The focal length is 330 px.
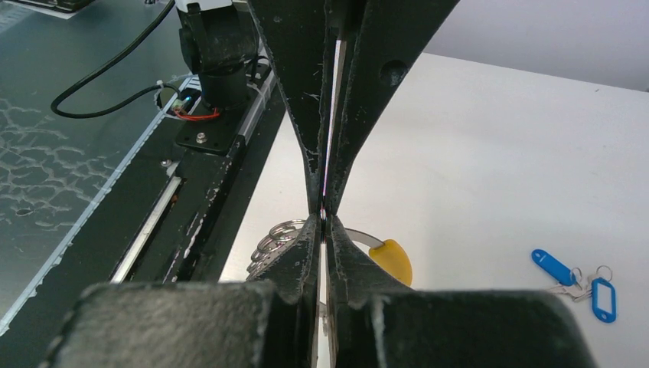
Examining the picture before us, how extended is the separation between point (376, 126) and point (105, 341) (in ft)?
1.544

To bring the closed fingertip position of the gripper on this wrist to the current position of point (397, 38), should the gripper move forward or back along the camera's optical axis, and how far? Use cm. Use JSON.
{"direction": "back", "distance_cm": 6.4}

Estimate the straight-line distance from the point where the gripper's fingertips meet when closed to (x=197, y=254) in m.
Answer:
0.253

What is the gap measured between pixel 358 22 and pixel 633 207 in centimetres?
52.5

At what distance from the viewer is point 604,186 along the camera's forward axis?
44.4 centimetres

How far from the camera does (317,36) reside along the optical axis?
0.086 metres

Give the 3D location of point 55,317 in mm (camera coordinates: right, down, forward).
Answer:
(-242, 119, 290)

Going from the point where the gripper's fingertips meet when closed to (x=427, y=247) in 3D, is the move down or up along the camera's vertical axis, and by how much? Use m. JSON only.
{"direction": "down", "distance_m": 0.053}

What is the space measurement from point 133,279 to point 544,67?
786 mm

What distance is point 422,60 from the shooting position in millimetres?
600

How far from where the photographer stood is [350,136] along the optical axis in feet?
0.373

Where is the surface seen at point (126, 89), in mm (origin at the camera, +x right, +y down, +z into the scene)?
(-297, -140, 483)

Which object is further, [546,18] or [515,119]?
[546,18]

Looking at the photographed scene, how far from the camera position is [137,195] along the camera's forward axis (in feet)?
1.226

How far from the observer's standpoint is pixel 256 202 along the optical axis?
387 mm

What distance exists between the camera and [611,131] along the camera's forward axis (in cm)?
51.8

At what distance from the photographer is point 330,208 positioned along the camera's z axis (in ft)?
0.462

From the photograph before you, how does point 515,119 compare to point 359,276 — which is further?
point 515,119

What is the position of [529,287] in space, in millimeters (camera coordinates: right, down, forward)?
(216, 110, 348)

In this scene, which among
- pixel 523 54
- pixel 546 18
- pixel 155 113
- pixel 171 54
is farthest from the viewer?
pixel 523 54

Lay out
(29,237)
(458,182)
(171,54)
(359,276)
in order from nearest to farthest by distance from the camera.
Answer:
(359,276) < (29,237) < (458,182) < (171,54)

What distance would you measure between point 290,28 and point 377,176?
0.350 meters

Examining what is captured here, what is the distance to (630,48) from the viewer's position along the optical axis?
1.990ft

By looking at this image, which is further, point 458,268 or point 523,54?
point 523,54

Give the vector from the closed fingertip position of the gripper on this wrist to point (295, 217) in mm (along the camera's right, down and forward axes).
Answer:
(-35, 21, 230)

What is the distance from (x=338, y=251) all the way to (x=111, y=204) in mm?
360

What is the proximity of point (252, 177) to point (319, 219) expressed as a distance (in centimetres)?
29.9
